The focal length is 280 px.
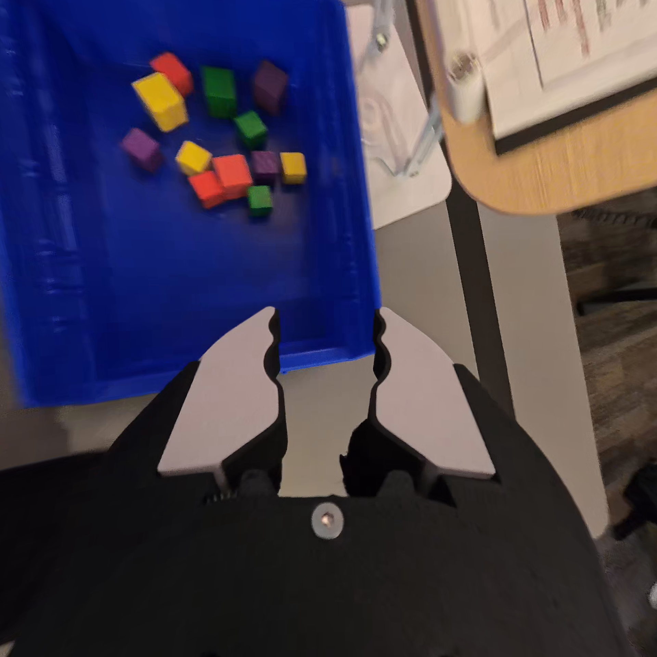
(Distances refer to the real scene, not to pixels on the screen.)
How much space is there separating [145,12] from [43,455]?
354 millimetres

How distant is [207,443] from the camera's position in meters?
0.066

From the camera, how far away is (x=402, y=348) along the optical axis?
9.9 centimetres

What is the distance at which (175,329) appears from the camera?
252 mm

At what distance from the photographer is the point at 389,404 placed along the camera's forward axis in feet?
0.254

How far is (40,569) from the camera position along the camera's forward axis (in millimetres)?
211

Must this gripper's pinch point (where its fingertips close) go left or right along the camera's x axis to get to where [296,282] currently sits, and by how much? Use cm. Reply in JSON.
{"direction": "left", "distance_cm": 3.3}

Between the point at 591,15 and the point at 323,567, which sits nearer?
the point at 323,567

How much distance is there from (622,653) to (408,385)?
5.6 cm

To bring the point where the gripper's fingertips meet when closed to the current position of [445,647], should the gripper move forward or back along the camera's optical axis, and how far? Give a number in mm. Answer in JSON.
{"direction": "back", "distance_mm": 107}

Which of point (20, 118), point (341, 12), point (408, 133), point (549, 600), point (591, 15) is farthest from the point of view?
point (408, 133)

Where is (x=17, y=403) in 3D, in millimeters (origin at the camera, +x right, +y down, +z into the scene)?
(-249, 60, 221)

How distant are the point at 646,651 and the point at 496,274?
2883 mm

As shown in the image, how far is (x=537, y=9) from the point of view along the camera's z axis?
128 mm

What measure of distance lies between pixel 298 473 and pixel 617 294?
1975 millimetres

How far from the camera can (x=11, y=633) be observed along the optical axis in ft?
0.675

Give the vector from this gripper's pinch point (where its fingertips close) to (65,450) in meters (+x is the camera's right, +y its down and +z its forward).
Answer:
(-0.219, 0.110, 0.086)

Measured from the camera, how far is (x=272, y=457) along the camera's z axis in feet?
0.241

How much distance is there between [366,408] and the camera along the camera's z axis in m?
0.311

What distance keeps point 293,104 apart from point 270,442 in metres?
0.334

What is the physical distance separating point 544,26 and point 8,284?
0.957 ft

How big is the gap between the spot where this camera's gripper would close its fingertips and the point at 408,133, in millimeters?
296

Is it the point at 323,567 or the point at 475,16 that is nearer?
the point at 323,567

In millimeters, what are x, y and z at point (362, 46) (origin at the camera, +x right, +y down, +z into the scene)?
(38, -313, 306)

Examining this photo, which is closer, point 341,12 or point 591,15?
point 591,15

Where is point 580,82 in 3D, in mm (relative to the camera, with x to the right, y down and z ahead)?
(116, -114, 127)

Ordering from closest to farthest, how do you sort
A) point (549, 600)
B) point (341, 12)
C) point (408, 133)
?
point (549, 600) < point (341, 12) < point (408, 133)
